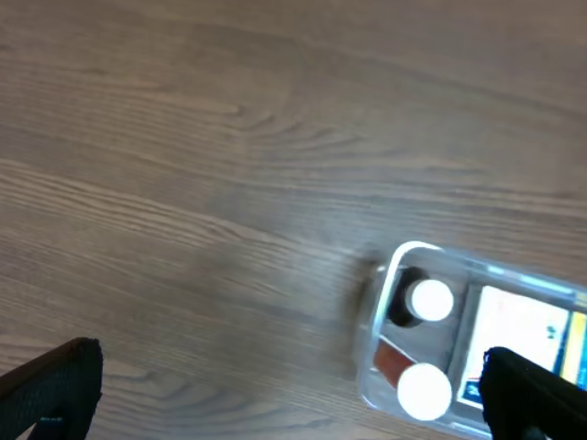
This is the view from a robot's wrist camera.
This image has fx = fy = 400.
the depth at point (165,139)? (Unit: cm) Format: JSON
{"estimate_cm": 41.3}
Please give distance of point (225,179) from point (138,394). (Unit: cm) Format: JSON
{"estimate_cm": 22.7}
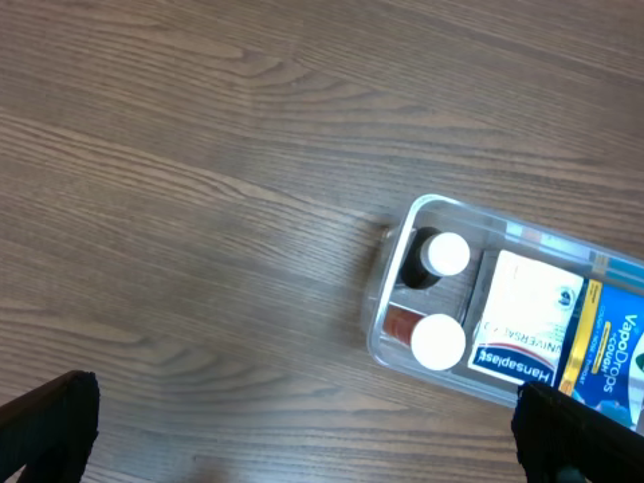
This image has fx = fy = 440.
the depth at point (503,43)? (Unit: cm) Format: JSON
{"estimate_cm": 44.5}
Please give distance of point (364,48) from point (212,362). (Unit: cm) Format: JSON
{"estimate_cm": 33.2}
